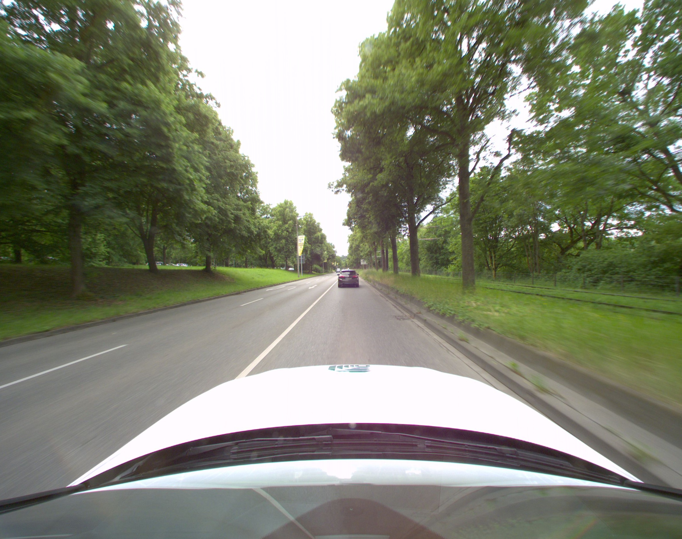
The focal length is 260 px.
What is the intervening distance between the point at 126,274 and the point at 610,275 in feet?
108

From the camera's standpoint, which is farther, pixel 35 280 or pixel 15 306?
pixel 35 280

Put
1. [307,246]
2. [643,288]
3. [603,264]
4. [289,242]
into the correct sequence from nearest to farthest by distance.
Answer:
[643,288], [603,264], [289,242], [307,246]

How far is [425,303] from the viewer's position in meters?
8.02

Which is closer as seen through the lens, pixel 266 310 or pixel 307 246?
pixel 266 310

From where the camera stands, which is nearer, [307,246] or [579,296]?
[579,296]

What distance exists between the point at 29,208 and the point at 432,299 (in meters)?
12.8

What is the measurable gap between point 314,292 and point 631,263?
2082 centimetres

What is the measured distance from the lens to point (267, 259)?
77766mm

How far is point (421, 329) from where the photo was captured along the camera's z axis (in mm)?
6245

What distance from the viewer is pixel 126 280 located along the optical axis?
15867mm

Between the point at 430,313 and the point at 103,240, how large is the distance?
17.2 metres

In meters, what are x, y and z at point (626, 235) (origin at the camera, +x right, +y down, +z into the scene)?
(31.03, -3.51, 28.25)

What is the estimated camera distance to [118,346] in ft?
17.9

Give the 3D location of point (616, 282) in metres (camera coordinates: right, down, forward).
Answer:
(19.11, 1.01, 17.99)

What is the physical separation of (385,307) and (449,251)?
4520 centimetres

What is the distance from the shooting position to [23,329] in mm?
6621

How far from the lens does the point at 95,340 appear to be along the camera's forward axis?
20.0 feet

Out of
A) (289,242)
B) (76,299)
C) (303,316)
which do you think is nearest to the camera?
(303,316)

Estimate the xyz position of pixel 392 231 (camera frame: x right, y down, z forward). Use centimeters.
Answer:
(352, -270, 1923)

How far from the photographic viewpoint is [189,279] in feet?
71.5

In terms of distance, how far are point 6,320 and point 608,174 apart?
1580 centimetres

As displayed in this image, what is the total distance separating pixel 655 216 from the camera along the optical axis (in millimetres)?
14546
